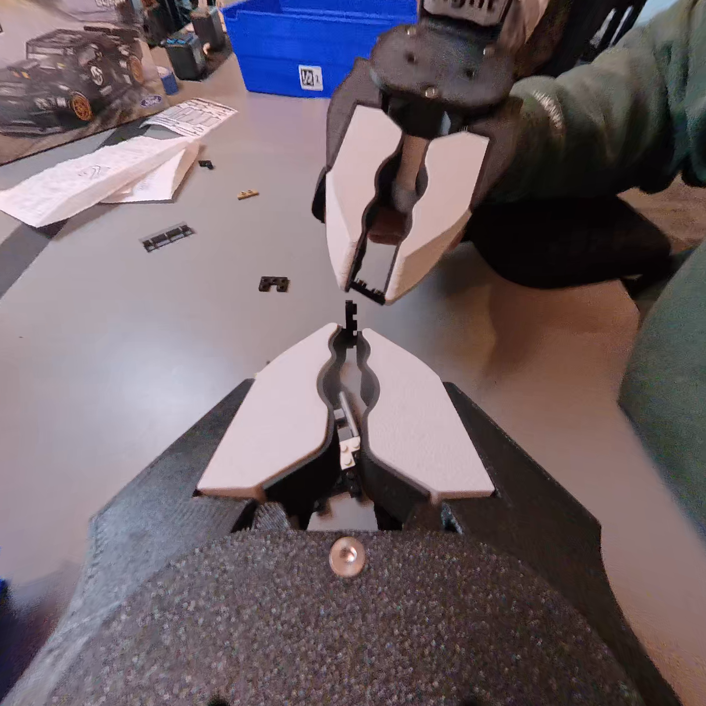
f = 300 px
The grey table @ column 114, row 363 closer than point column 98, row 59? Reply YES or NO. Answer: YES
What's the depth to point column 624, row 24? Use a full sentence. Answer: From where the picture was taken, point column 624, row 24 is about 1071 mm away.
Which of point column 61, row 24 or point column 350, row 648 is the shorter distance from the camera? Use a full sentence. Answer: Comparing how far point column 61, row 24 and point column 350, row 648 are from the camera, the nearer is point column 350, row 648.
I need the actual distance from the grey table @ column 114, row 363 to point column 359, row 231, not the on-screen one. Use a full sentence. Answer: The segment joining the grey table @ column 114, row 363 and point column 359, row 231 has a length of 219 mm.
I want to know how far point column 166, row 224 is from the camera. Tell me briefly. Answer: The depth of point column 166, row 224 is 320 mm.
